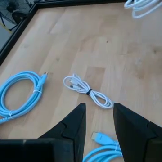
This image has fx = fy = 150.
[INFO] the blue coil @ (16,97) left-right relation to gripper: Left
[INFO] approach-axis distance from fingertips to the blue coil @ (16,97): 26 cm
